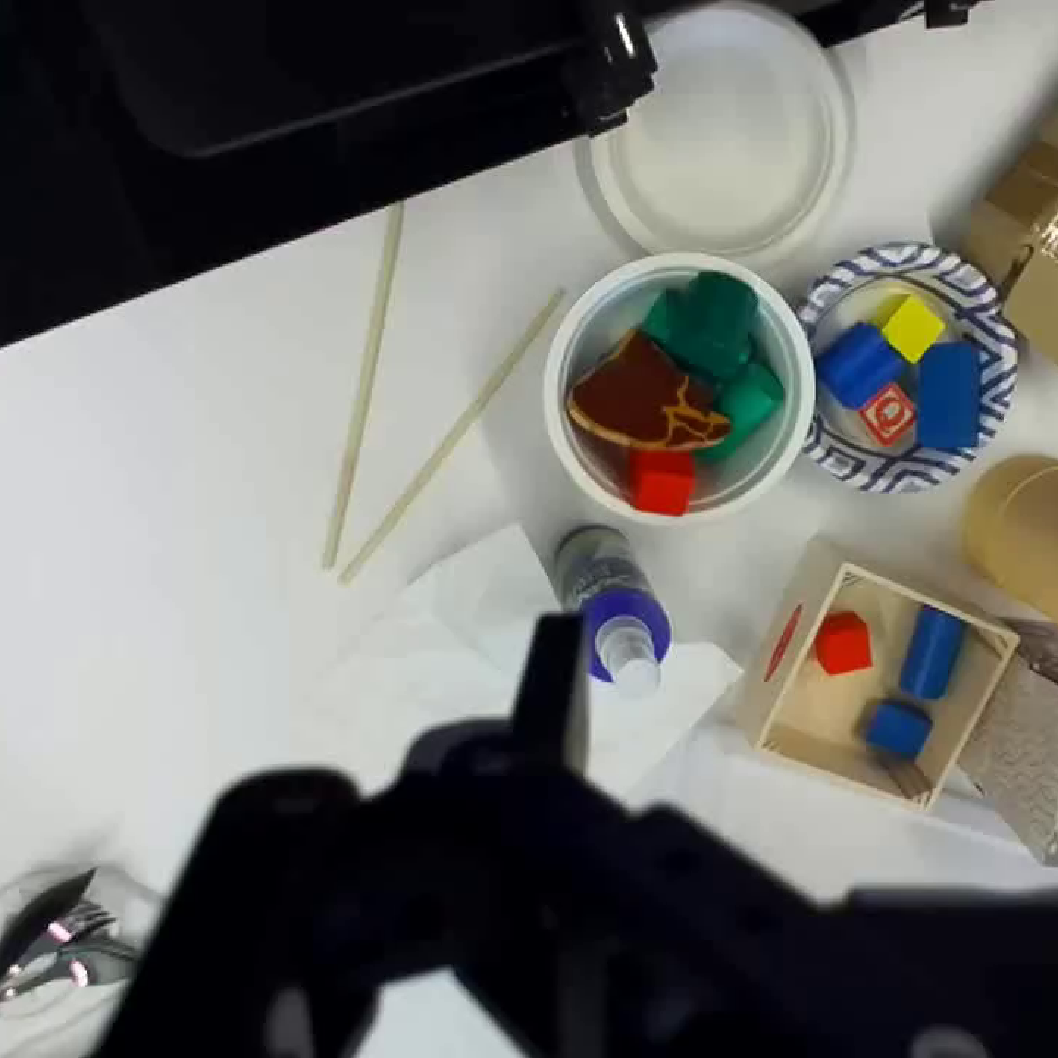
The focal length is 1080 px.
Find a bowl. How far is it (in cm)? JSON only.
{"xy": [610, 310], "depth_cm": 63.1}
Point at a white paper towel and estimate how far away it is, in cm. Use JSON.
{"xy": [426, 673], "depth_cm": 68.8}
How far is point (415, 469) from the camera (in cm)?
65.4
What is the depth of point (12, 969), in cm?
65.8
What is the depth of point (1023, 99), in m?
0.660
